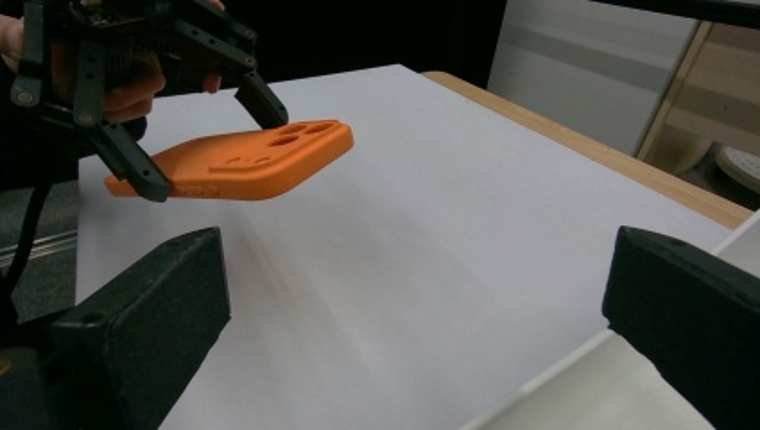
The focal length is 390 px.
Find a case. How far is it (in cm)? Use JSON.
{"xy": [242, 165], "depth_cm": 17.1}
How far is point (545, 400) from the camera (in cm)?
13.9
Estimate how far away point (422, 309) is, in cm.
26.5
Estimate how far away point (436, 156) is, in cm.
44.1
